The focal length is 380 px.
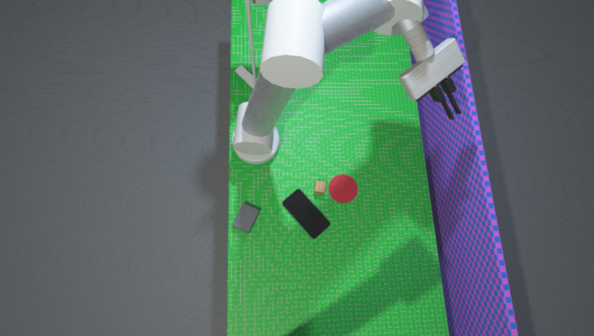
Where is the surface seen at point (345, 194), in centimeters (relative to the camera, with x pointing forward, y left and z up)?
(113.7, -14.7, -7.9)

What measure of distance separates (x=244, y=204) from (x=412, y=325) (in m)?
0.581

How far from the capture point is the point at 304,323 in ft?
3.384

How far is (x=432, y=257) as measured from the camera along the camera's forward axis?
3.622 ft

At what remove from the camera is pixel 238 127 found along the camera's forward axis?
102.6cm

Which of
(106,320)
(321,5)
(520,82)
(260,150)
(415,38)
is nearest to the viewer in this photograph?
(321,5)

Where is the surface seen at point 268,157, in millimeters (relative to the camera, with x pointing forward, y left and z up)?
(1124, 85, 32)

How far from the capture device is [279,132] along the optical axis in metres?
1.184

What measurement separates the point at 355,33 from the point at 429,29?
756 millimetres

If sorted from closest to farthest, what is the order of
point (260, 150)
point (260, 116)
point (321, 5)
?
point (321, 5), point (260, 116), point (260, 150)

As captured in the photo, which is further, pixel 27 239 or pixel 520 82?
pixel 520 82

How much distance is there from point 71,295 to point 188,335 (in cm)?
53.1

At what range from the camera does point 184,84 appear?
192.1 centimetres

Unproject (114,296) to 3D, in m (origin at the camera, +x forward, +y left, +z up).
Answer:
(1.619, 0.785, -0.553)

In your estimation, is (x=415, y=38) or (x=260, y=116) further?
(x=260, y=116)

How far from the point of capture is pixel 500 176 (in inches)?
74.41

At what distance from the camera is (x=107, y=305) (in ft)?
5.274

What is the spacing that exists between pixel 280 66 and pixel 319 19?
106mm

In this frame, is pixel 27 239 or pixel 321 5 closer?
pixel 321 5

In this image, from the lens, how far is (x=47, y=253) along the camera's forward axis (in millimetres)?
1651

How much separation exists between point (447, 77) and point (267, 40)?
438 mm

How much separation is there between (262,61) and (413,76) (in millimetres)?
364

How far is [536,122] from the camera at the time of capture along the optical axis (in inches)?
78.37
